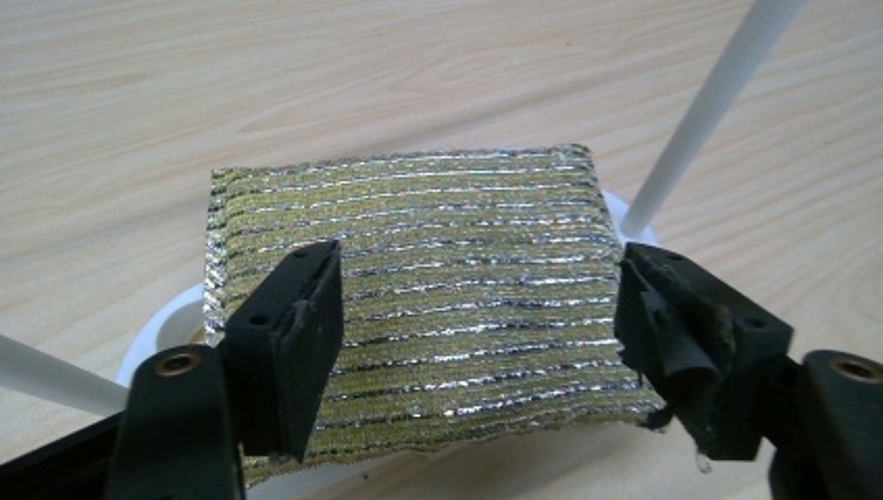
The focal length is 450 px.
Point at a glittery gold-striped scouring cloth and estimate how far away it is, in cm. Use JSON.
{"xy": [473, 232], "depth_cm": 13.1}
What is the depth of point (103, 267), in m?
0.168
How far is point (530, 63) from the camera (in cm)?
22.9
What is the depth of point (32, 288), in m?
0.163
